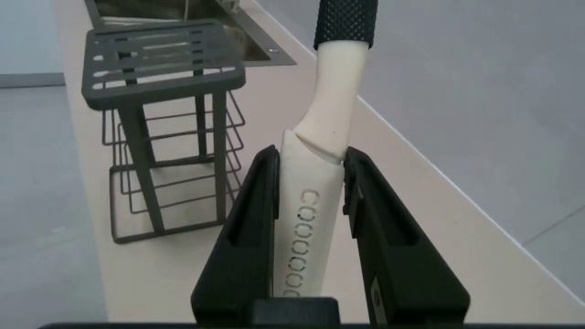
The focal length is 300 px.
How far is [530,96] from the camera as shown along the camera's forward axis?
0.406m

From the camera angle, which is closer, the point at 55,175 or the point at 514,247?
the point at 514,247

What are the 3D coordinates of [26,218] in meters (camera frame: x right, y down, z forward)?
(-0.966, 0.196, 1.085)

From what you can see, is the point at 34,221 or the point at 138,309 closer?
the point at 138,309

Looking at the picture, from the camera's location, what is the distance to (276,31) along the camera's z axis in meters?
0.805

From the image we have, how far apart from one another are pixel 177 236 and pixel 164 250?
0.074 ft

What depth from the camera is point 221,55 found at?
251 mm

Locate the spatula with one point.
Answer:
(334, 82)

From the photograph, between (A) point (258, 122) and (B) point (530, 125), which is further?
(A) point (258, 122)

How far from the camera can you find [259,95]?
58.8 centimetres

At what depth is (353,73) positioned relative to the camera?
0.354 ft

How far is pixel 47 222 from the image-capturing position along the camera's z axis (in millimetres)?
1087

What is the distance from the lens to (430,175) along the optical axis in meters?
0.532

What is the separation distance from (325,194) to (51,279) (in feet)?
3.978

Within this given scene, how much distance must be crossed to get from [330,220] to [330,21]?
77 millimetres

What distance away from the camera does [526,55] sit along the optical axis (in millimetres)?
398

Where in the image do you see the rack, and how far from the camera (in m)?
[169,119], 0.496 m

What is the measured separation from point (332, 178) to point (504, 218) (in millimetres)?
487

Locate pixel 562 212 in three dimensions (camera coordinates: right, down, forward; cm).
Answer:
(37.2, 6.5, 40.8)
